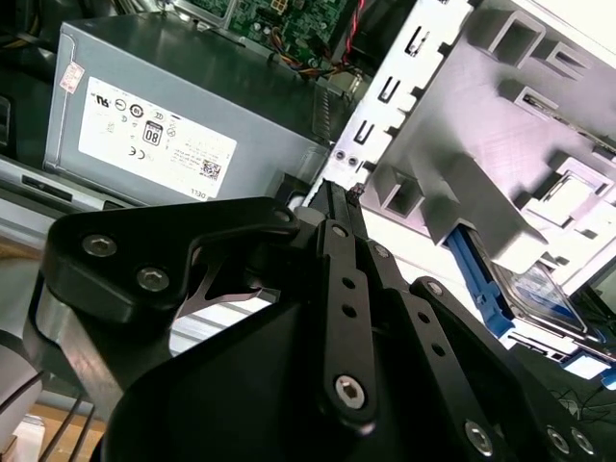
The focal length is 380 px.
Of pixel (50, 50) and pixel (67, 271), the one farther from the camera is pixel (50, 50).
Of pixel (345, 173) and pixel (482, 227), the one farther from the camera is pixel (482, 227).
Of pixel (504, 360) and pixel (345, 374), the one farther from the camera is pixel (504, 360).
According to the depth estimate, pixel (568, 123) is thirteen inches from the camera.
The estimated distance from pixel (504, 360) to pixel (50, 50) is fifteen inches.
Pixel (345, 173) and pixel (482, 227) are six inches apart.
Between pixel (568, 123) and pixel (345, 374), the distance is fourteen inches.
